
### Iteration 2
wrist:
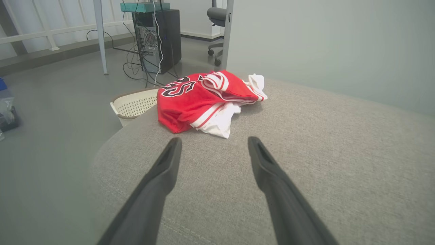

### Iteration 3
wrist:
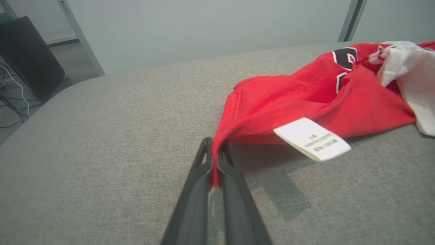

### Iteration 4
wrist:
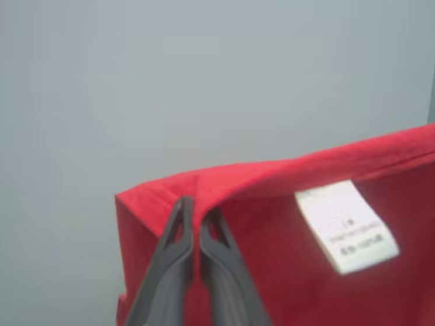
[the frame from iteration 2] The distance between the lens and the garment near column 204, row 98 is 11.2 in.
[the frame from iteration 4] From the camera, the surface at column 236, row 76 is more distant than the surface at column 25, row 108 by 2.8 in.
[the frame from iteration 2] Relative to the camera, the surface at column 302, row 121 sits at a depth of 11.8 in.
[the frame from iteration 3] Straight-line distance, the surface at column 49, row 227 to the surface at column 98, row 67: 26.9 in.
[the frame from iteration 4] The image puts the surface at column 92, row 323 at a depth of 19.8 in.
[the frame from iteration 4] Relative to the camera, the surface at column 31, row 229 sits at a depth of 17.3 in.
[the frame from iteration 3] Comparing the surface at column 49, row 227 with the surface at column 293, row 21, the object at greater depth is the surface at column 293, row 21.
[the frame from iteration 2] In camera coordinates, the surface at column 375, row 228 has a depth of 6.7 in.
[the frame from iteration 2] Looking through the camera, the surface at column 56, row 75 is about 52.8 in away.
